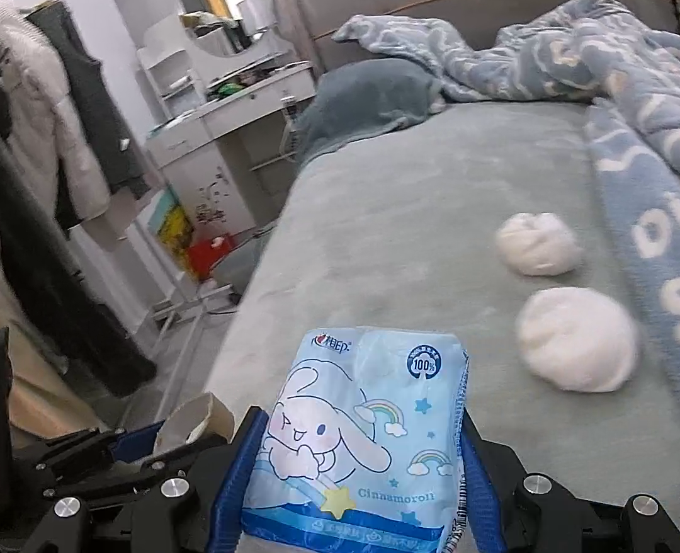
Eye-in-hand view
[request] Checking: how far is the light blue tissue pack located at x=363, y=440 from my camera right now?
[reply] 0.098 meters.
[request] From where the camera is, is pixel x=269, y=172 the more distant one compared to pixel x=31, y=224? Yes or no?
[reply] Yes.
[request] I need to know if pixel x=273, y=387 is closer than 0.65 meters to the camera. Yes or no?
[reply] Yes.
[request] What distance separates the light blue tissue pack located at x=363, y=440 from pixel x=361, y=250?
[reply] 0.331 meters.
